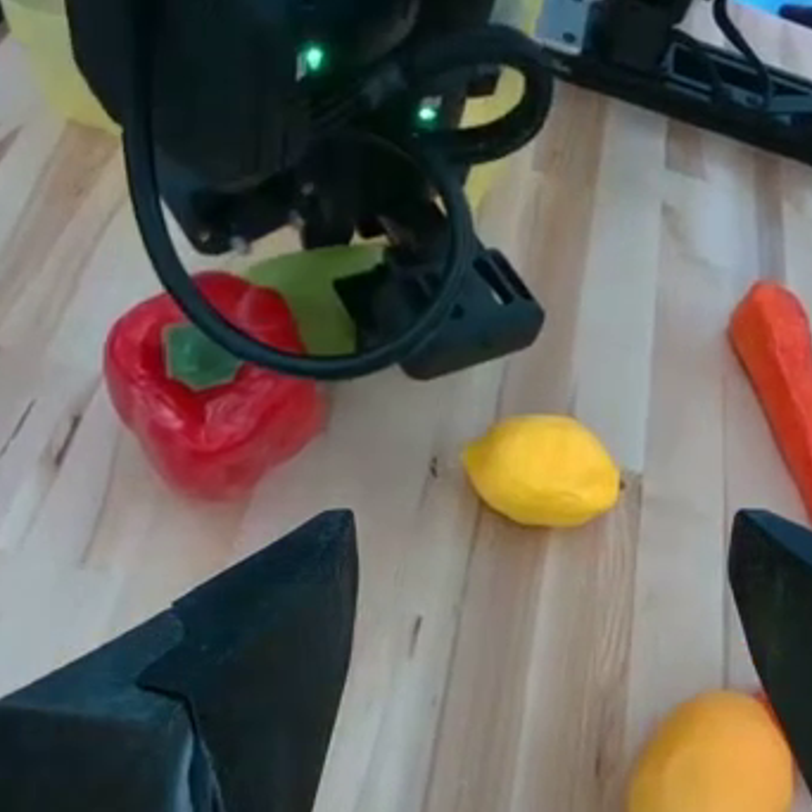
- Moving from the lemon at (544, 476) to the red pepper at (221, 428), does the horizontal pixel coordinate increase?
- no
- Moving leftward in the image from the lemon, is the gripper heading toward or away from the red pepper at (221, 428)?
- toward
